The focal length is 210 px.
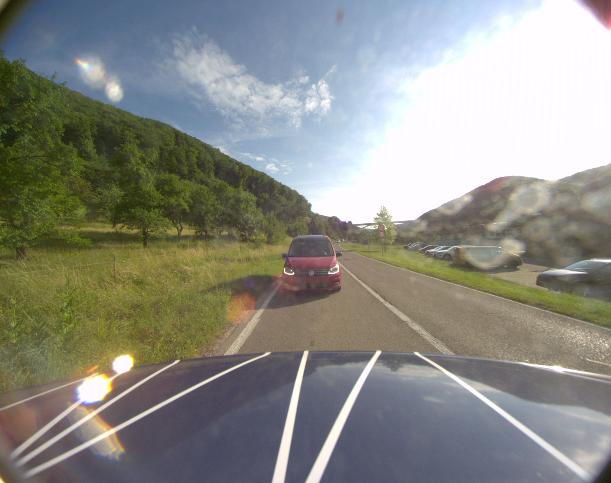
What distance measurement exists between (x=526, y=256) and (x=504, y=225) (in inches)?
945

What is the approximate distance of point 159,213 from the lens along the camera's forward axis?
1845 cm

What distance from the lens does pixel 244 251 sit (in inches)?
832

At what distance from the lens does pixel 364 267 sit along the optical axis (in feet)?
42.2

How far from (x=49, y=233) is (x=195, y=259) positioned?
25.5ft

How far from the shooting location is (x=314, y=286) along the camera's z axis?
5.91m

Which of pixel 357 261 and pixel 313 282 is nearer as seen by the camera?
pixel 313 282

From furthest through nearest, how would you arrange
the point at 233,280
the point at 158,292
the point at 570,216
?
the point at 570,216 > the point at 233,280 > the point at 158,292

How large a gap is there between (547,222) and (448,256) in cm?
1344

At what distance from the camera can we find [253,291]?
6.88 metres

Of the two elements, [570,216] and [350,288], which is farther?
[570,216]

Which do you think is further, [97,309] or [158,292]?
[158,292]

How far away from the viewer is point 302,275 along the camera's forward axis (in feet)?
19.1

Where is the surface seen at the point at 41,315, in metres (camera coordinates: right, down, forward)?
(-5.44, 1.46, 4.40)

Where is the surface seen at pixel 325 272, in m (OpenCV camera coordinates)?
(0.52, 0.80, 6.06)

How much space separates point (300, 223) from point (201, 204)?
40523 millimetres

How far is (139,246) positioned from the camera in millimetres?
19573

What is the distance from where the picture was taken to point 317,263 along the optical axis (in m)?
6.49

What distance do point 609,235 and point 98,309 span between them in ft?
114

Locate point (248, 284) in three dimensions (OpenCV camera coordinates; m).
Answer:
(-2.06, 1.44, 7.59)

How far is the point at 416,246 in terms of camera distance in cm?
4816

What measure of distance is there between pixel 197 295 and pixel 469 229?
213ft

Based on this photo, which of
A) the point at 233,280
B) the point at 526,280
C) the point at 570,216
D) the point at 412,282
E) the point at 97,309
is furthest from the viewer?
the point at 570,216
